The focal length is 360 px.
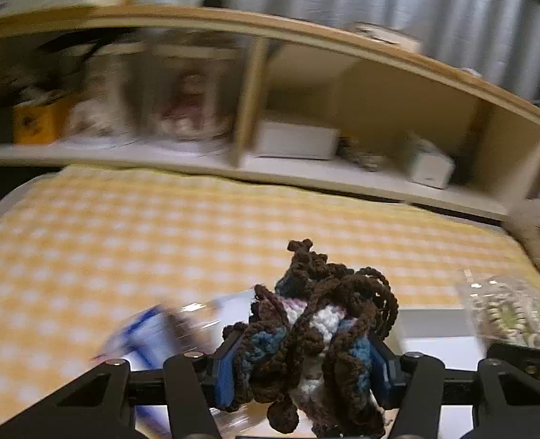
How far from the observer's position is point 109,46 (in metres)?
0.572

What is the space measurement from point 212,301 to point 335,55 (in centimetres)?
51.9

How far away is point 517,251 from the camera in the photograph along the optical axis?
65.6 cm

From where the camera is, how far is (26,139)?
2.080 feet

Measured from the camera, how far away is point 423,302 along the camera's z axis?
0.480m

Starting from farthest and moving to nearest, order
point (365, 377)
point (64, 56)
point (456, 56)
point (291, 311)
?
point (456, 56)
point (64, 56)
point (291, 311)
point (365, 377)

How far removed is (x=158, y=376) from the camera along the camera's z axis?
3.53 inches

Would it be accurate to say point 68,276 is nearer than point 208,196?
Yes

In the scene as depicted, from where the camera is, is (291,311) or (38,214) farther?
(38,214)

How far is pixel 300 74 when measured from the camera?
0.715 metres

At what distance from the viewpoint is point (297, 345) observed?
119mm

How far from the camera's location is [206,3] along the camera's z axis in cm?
59.1

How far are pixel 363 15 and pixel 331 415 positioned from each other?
935 mm

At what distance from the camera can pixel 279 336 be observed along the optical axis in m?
0.121

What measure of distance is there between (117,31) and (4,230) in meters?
0.410

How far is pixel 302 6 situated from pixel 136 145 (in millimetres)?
513

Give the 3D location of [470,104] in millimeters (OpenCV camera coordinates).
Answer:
(553, -341, 858)

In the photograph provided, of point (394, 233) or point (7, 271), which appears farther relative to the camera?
point (394, 233)

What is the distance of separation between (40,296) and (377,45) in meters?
0.626

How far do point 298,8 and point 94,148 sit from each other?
1.868ft

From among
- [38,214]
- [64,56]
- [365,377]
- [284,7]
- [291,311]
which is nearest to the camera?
[365,377]

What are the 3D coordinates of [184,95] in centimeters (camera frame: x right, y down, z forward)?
(-17.8, -25.7, 69.5)

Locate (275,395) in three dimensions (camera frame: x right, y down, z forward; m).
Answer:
(0.001, 0.061, 0.114)
